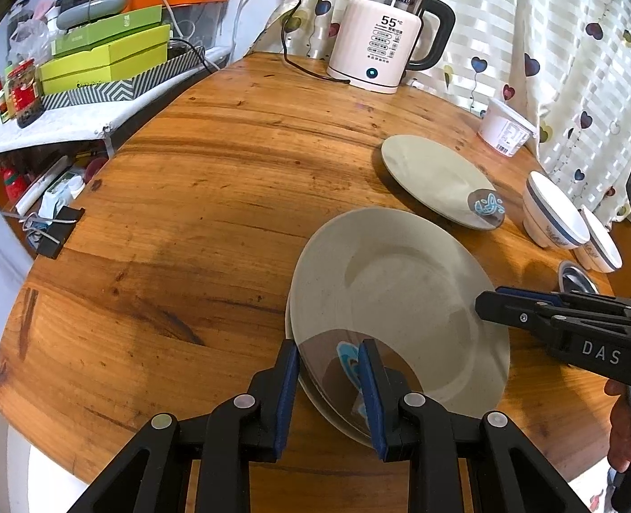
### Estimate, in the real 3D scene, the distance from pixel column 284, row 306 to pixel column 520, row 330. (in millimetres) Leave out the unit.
196

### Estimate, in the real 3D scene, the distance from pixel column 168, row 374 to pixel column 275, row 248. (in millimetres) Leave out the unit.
104

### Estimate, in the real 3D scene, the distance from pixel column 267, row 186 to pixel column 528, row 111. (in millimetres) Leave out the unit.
738

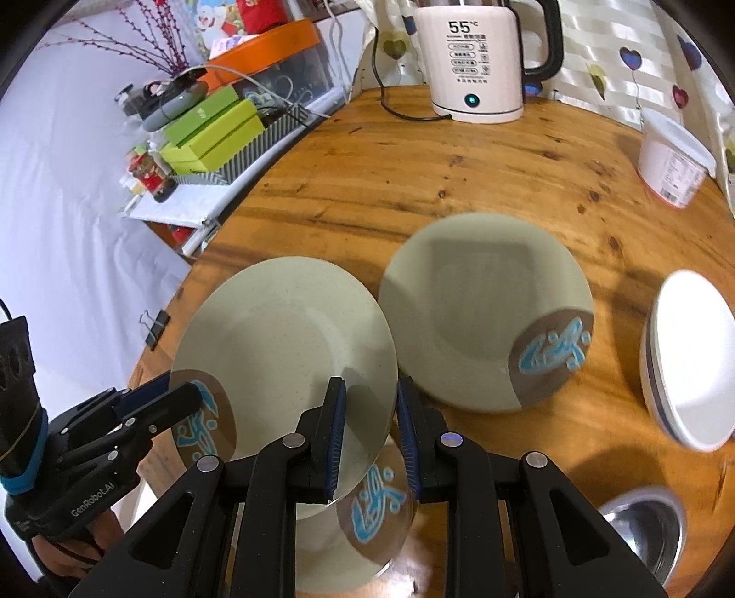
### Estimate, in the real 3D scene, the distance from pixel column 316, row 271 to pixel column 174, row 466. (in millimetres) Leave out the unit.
235

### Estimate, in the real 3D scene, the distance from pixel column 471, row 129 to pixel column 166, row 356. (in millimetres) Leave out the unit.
469

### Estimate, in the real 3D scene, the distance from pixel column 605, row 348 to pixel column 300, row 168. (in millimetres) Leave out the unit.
399

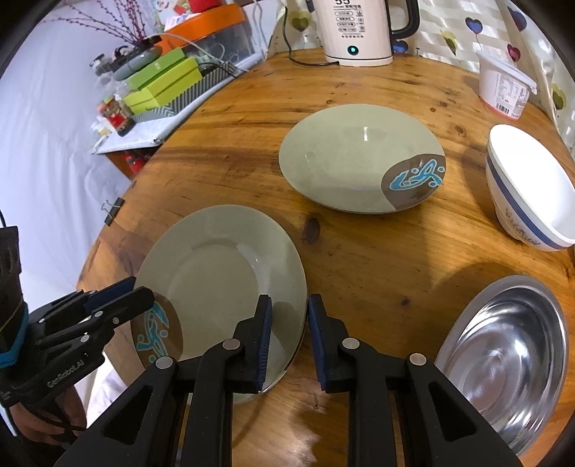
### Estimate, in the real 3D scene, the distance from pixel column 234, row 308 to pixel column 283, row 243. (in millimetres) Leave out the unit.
56

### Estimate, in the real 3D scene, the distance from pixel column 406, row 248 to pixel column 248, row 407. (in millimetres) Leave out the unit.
157

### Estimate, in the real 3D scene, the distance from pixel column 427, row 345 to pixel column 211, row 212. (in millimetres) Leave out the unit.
180

